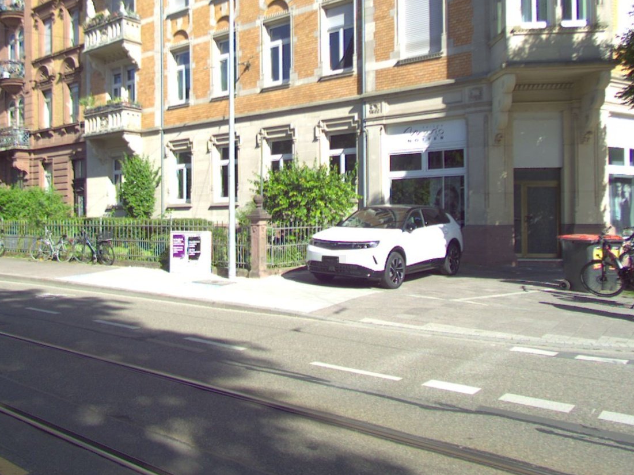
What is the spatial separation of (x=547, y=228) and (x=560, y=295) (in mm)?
6627

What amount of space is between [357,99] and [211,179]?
6.70 metres

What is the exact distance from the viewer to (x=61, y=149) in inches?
1076

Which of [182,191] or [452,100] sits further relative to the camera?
[182,191]

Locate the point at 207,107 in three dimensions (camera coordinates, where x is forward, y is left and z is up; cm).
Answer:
(2176, 427, 489)

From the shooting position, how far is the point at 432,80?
1675 centimetres

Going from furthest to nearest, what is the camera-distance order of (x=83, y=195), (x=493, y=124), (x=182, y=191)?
(x=83, y=195)
(x=182, y=191)
(x=493, y=124)

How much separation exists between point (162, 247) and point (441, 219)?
7.27 m

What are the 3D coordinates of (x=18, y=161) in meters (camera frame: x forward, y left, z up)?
(28.38, 15.81, 3.86)

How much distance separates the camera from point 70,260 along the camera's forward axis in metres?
16.9

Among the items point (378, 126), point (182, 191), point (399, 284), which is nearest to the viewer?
point (399, 284)

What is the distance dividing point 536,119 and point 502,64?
2222 mm

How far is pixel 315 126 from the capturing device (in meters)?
19.1

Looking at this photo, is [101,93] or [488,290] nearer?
[488,290]

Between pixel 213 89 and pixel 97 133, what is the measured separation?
606 cm

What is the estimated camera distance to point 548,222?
16.7 meters

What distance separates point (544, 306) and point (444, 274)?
3.86 m

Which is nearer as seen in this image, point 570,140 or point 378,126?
point 570,140

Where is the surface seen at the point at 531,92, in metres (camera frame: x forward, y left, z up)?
(16.34, -5.68, 3.83)

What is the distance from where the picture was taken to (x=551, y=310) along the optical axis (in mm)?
9257

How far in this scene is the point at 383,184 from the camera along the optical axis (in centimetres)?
1788

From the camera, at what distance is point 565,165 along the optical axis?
1650cm

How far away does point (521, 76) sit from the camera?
16.1 meters
